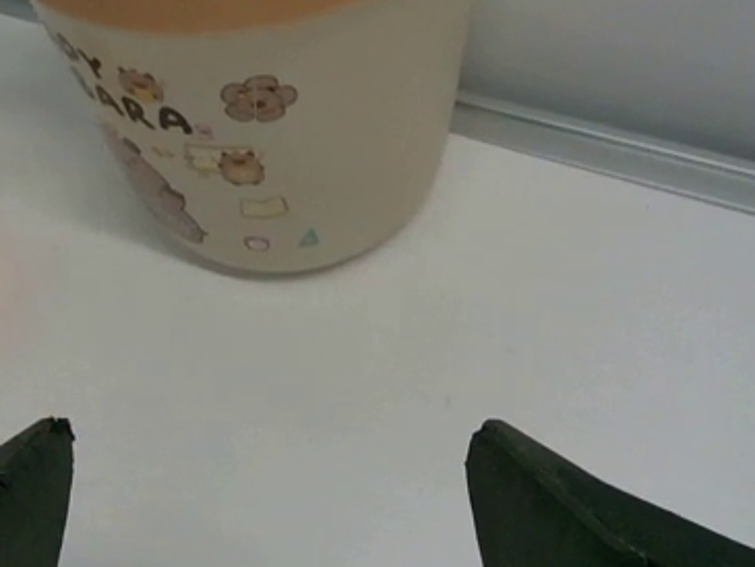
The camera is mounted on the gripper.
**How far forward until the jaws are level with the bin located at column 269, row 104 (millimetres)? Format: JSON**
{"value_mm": 227}

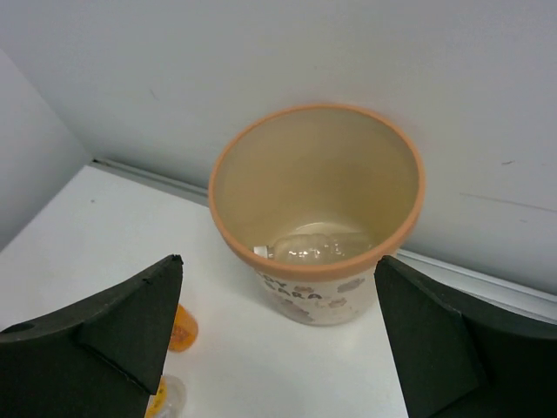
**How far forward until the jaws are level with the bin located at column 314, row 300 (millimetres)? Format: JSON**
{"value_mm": 108}

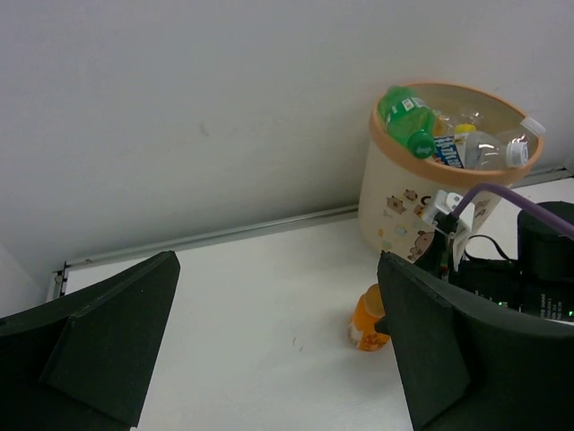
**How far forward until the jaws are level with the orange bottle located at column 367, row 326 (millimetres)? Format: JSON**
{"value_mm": 113}

